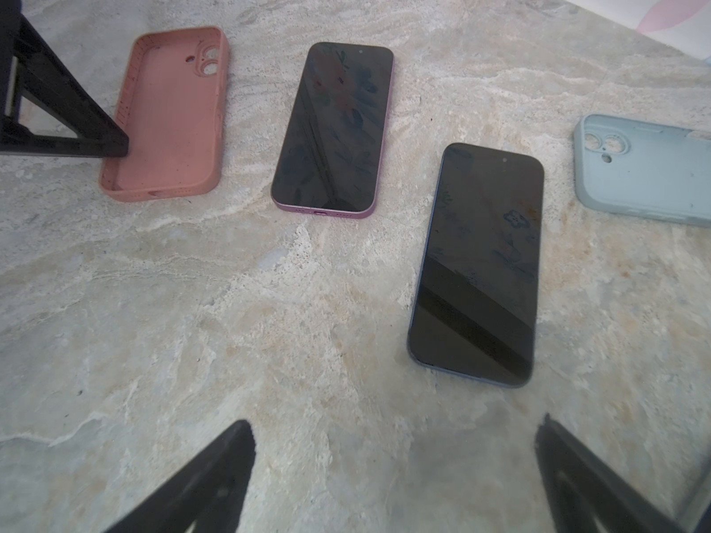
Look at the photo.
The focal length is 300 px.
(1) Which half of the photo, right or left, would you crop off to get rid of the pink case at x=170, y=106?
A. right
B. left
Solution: B
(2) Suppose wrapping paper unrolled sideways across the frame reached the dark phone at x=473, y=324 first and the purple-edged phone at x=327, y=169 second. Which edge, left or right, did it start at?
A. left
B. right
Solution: B
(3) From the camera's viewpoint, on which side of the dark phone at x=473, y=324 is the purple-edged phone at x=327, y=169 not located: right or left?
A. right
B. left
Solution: A
